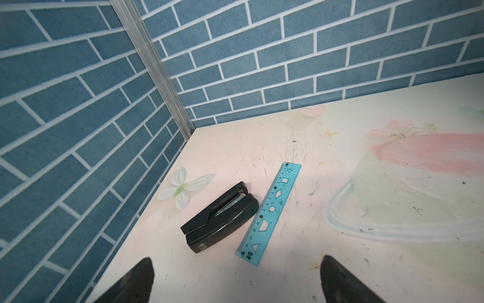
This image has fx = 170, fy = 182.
Width of the blue ruler please. Answer in cm. Approximately 3 cm.
What's the biggest dimension of the blue ruler? Answer in cm. Approximately 15 cm.
camera to the blue ruler distance pls
Answer in cm. Approximately 23 cm.
For this image, determine the depth of the black stapler. Answer in cm. Approximately 22 cm.
